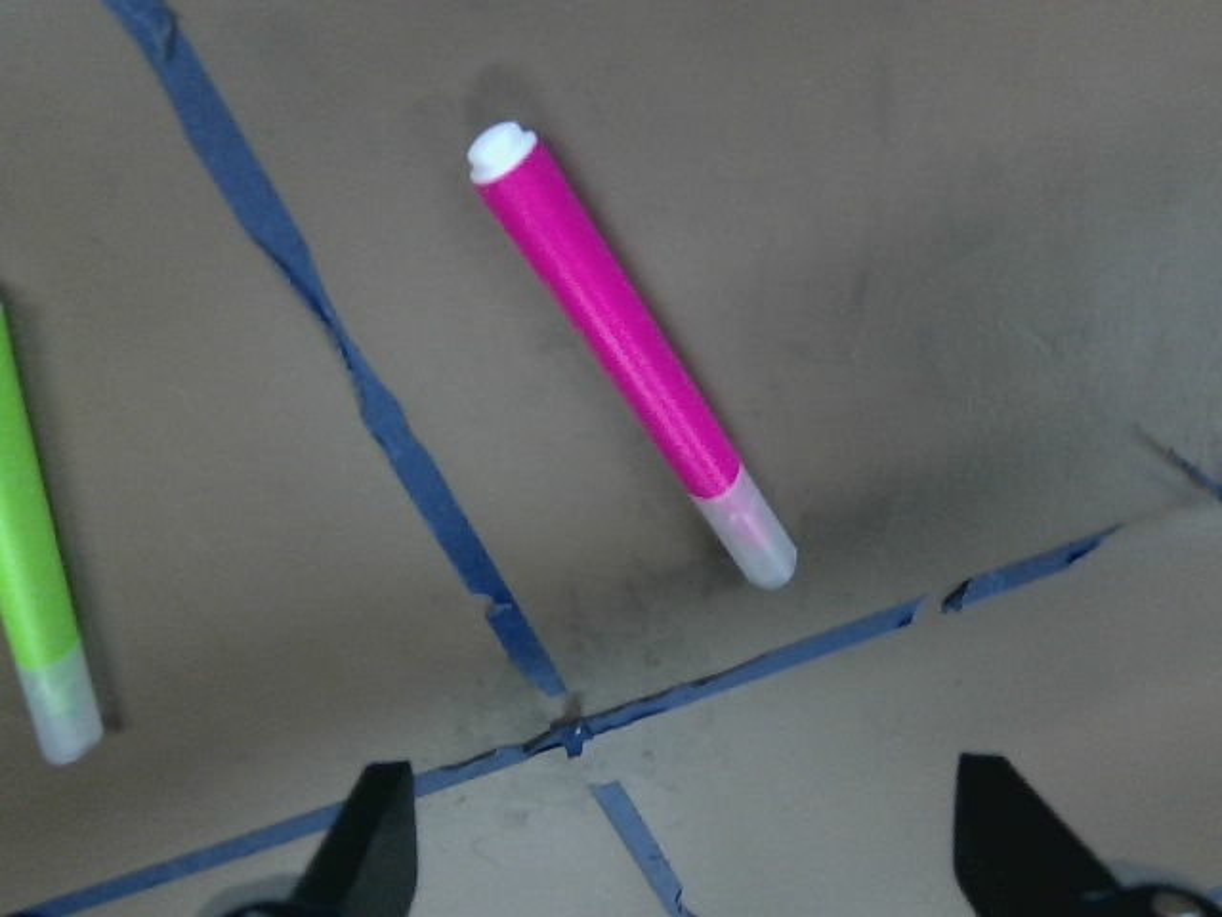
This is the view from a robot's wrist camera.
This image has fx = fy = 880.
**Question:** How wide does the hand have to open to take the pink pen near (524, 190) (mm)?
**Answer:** 15 mm.

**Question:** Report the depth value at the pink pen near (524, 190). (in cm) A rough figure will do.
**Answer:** 17 cm.

